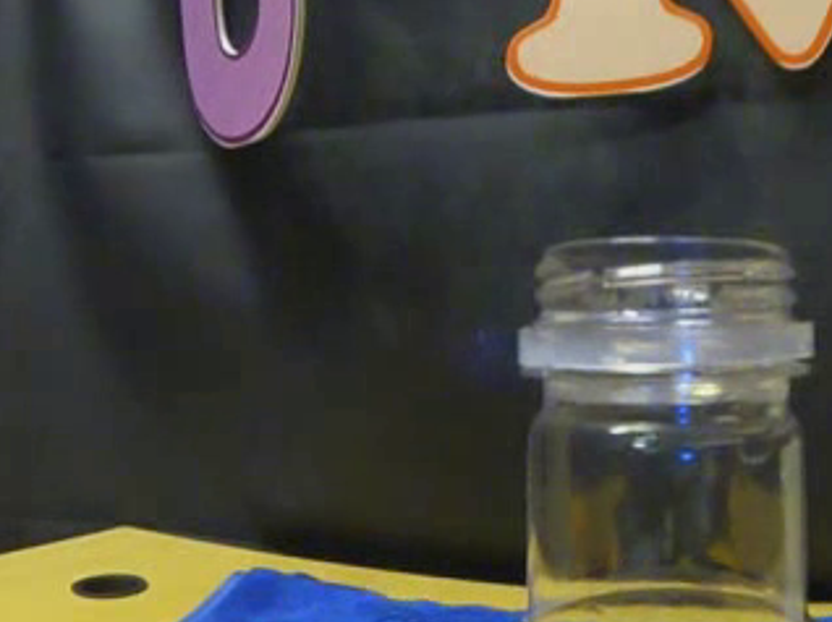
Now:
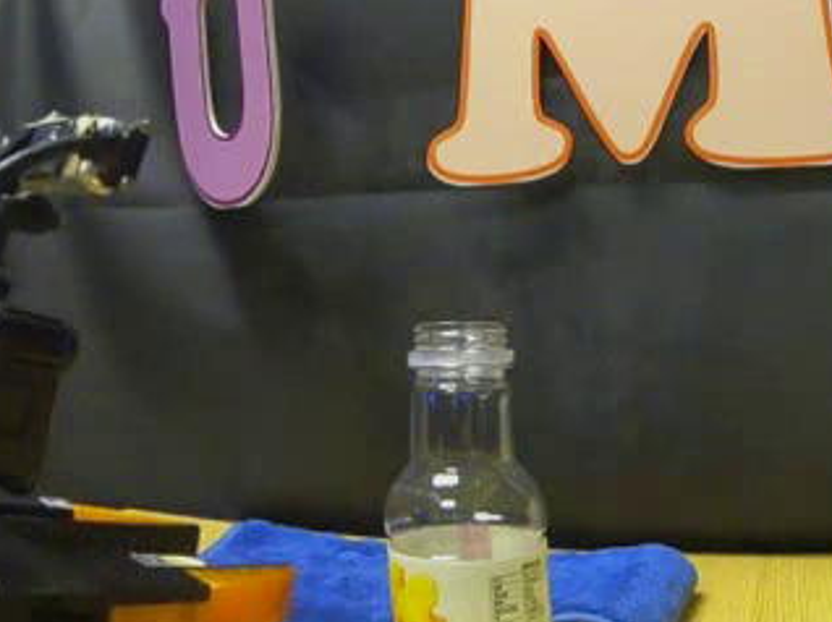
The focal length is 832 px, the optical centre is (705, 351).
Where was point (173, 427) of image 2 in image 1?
[174, 425]
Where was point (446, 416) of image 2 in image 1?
[633, 486]
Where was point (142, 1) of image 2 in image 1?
out of view
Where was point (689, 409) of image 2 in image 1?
out of view
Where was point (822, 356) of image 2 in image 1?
out of view
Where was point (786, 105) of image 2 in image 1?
out of view
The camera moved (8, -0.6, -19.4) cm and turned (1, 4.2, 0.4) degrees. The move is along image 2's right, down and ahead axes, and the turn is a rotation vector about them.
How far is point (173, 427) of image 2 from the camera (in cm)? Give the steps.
Same point in image 1: (174, 425)
Lens distortion: too large to triangulate
Estimated depth ≈ 70.7 cm
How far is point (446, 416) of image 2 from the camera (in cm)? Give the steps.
Same point in image 1: (633, 486)
Lens distortion: too large to triangulate
Estimated depth ≈ 30.2 cm
